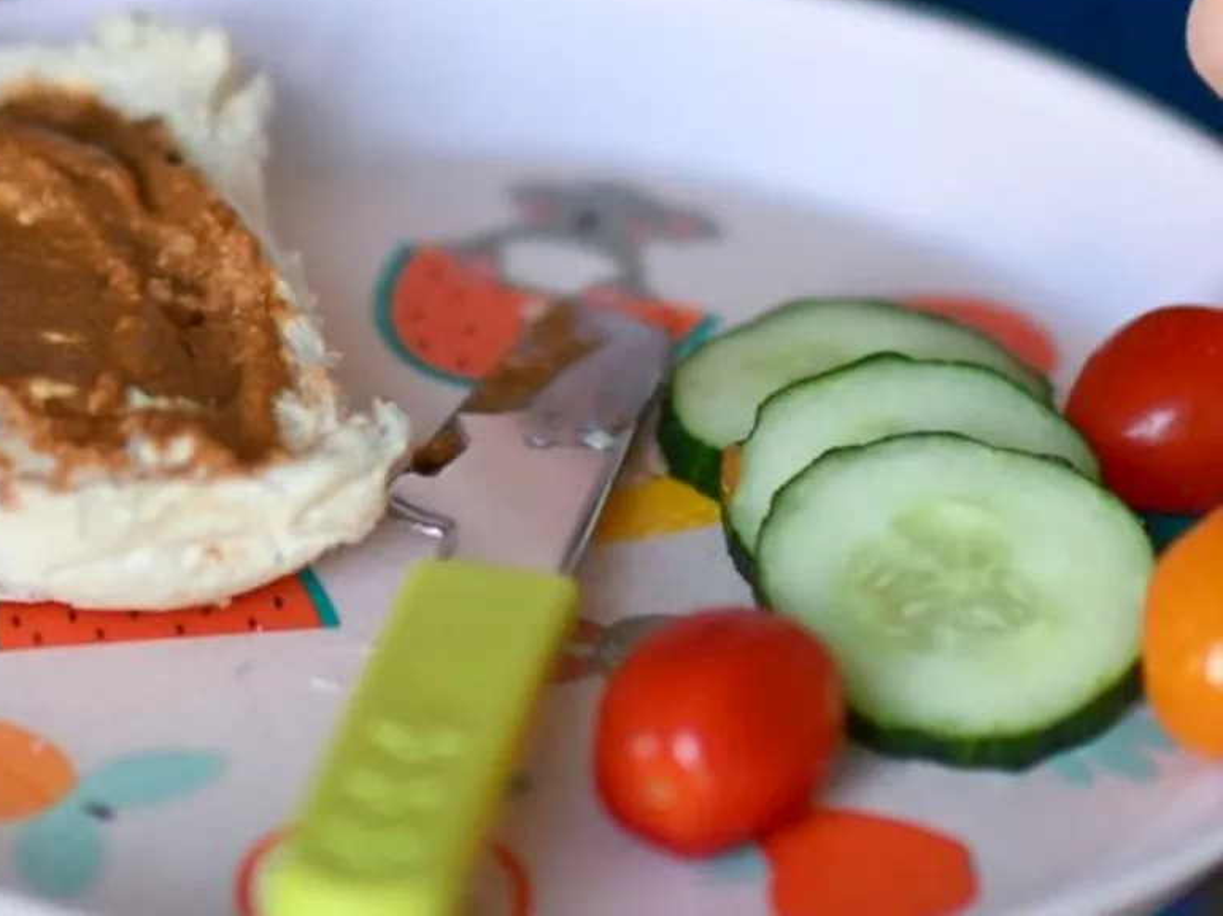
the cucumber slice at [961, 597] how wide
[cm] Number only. 4.3
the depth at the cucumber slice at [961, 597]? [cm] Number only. 37.8
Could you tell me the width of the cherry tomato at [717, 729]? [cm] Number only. 2.8
